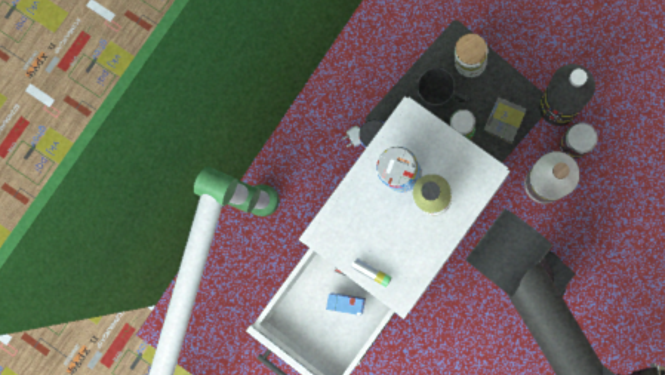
Relative to the camera, the bottle at 566,94 sits at a depth of 1.43 m.
Relative to the camera, the box at 345,304 sits at a depth of 1.43 m.
Relative to the camera, the jar at 471,55 sits at a depth of 1.60 m.
